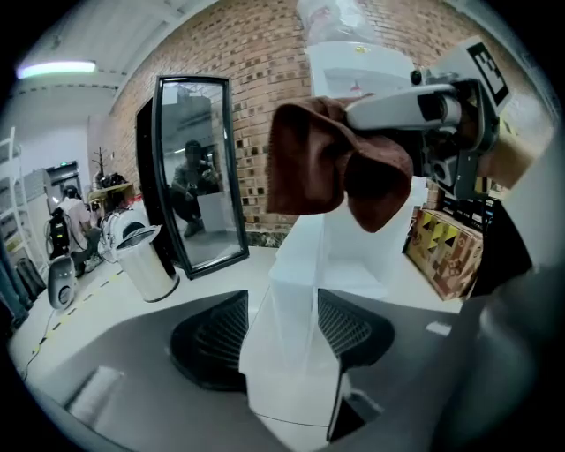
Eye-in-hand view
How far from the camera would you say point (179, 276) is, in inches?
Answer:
25.4 inches.
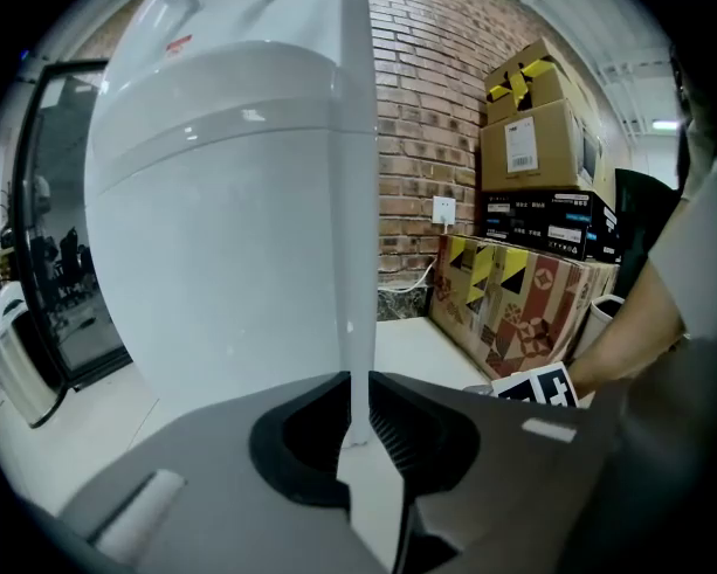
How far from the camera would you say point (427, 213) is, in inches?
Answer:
20.6 inches.
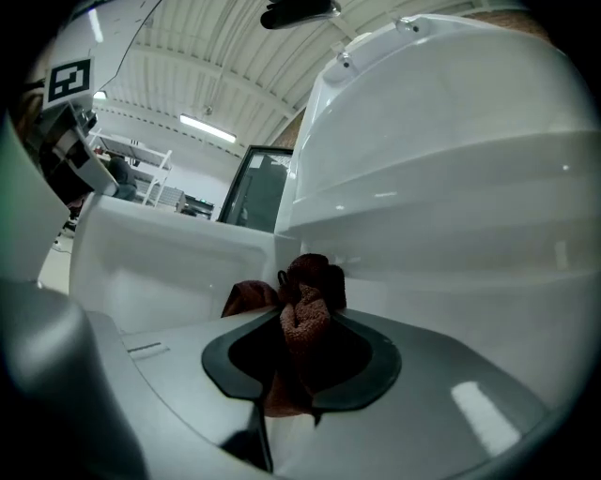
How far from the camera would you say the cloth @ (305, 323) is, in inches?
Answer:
3.2 inches.
